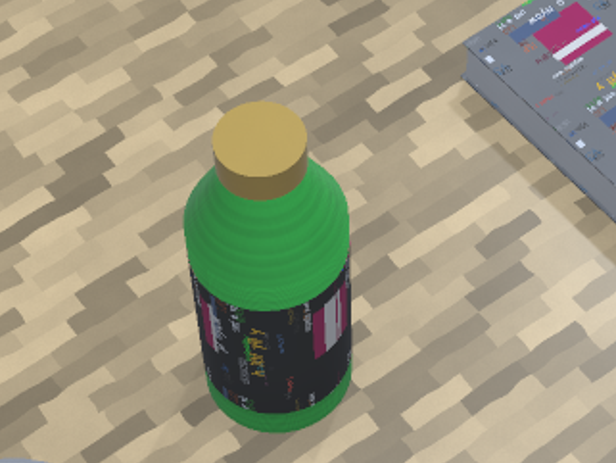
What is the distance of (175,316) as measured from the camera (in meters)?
0.727

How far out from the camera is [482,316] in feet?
2.370

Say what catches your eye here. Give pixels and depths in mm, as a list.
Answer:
- bottle (271, 273): 610 mm

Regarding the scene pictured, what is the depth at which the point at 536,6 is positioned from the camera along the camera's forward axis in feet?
2.555

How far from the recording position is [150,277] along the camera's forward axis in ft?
2.419
